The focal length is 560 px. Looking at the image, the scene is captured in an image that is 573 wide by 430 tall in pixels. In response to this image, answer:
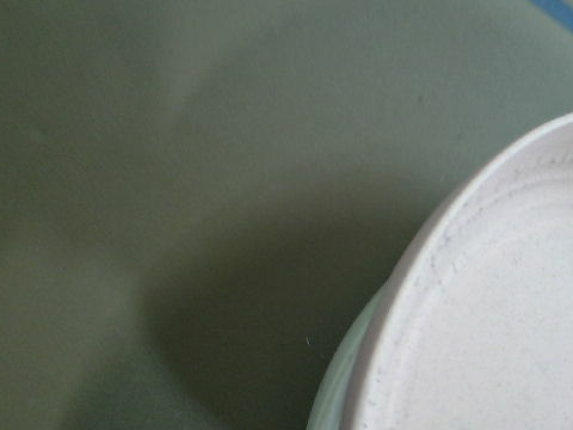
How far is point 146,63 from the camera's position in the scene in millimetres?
176

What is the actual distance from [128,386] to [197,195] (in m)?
0.070

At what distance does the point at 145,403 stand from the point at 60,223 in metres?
0.070

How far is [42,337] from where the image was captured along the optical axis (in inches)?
7.06

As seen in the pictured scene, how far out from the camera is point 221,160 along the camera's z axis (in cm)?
19.2

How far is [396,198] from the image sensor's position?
22.2 cm

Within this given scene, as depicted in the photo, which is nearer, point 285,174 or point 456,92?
point 285,174

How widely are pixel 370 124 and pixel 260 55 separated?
51 mm

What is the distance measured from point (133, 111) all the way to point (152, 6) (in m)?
0.033

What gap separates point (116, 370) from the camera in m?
0.190

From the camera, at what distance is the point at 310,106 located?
20.1 cm

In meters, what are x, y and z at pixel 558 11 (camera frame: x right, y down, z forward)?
(0.118, -0.089, 0.238)

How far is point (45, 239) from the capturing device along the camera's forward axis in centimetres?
17.4

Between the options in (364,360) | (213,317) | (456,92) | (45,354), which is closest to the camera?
(364,360)

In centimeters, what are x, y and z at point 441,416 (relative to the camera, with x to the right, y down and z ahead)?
(5.2, 6.7, 18.6)

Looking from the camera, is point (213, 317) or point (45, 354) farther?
point (213, 317)

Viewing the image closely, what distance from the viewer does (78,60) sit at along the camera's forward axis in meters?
0.168

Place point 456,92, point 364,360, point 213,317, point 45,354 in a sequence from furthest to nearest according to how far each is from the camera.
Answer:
point 456,92 > point 213,317 > point 45,354 > point 364,360

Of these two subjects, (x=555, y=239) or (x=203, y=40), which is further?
(x=555, y=239)

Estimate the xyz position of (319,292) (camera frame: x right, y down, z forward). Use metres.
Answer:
(0.013, 0.030, 0.215)

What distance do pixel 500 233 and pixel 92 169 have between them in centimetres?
14.0

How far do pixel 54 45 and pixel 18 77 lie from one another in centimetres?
1.4

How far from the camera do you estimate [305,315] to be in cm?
21.5
